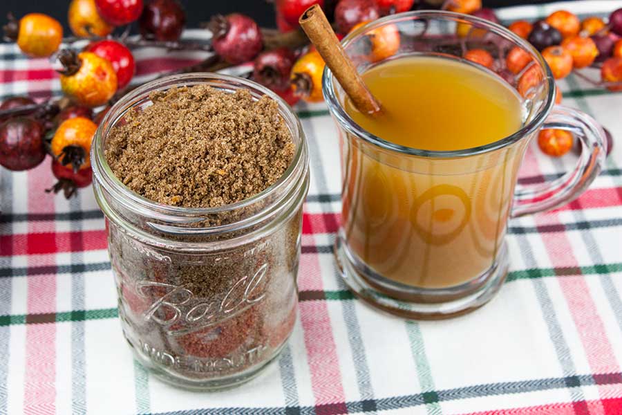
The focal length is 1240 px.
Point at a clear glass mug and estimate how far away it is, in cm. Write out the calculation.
Position in the image: (445, 194)
Endpoints: (395, 314), (503, 28)
Apparent size = √((503 - 395)² + (314 - 28)²) = 306 px
Physical size ≈ 13.6 cm
Depth = focal length · physical size / apparent size = 1240 · 13.6 / 306 = 55.1 cm
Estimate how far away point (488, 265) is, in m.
0.57
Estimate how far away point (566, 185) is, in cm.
57.7
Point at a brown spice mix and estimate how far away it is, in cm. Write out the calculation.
Position in the image: (200, 147)
Endpoints: (105, 154), (291, 140)
Apparent size = √((291 - 105)² + (154 - 140)²) = 187 px
Physical size ≈ 7.2 cm
Depth = focal length · physical size / apparent size = 1240 · 7.2 / 187 = 47.7 cm
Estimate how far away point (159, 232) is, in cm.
47.1
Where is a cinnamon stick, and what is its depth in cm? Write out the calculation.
Position in the image: (337, 59)
Endpoints: (307, 10), (372, 113)
Apparent size = √((372 - 307)² + (113 - 10)²) = 122 px
Physical size ≈ 5.1 cm
Depth = focal length · physical size / apparent size = 1240 · 5.1 / 122 = 51.8 cm
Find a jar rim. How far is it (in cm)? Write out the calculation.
Position in the image: (193, 80)
Endpoints: (91, 151), (303, 134)
Apparent size = √((303 - 91)² + (151 - 134)²) = 213 px
Physical size ≈ 8.3 cm
Depth = focal length · physical size / apparent size = 1240 · 8.3 / 213 = 48.3 cm
